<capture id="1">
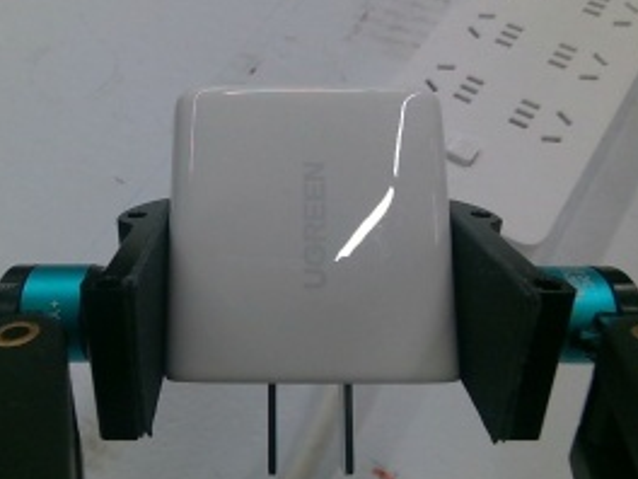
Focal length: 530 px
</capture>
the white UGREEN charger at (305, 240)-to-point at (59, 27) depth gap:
0.20 m
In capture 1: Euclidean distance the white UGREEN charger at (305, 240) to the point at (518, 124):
0.16 m
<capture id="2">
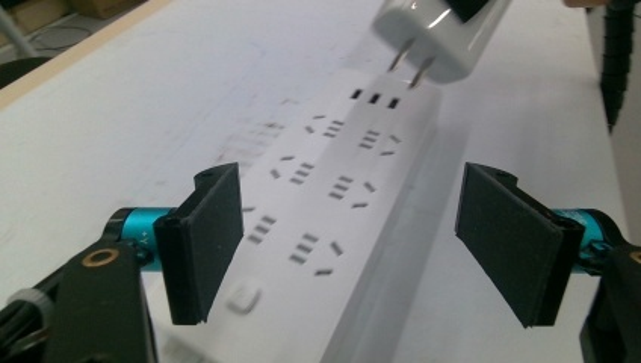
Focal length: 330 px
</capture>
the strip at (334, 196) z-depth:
0.18 m
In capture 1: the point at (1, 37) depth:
0.29 m
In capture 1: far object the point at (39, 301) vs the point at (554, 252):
the point at (554, 252)
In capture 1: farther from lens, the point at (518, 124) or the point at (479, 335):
the point at (518, 124)
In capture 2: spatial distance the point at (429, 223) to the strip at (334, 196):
0.06 m
